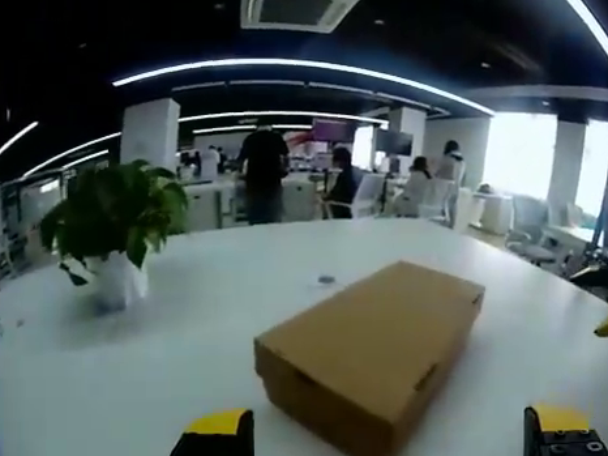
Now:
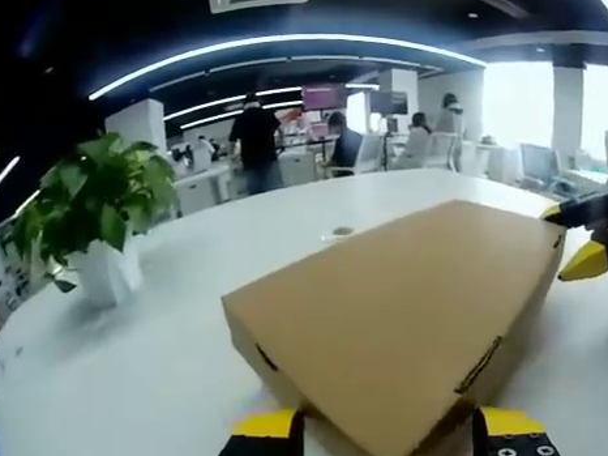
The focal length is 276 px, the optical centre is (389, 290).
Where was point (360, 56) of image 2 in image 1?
[374, 91]
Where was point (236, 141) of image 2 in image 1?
[244, 161]
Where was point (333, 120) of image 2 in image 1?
[338, 155]
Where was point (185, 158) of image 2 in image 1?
[193, 164]
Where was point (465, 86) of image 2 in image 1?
[470, 132]
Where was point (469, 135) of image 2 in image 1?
[467, 182]
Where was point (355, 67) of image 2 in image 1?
[367, 101]
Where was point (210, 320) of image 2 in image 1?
[214, 339]
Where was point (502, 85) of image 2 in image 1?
[507, 134]
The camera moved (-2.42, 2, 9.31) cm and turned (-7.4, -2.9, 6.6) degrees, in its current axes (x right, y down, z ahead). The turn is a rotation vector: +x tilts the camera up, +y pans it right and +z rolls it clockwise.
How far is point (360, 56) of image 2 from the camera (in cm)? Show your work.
Match in image 1: (374, 91)
Lens distortion: too large to triangulate
Estimated depth ≈ 401.2 cm
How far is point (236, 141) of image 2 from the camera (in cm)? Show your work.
Match in image 1: (244, 161)
Lens distortion: too large to triangulate
Estimated depth ≈ 207.0 cm
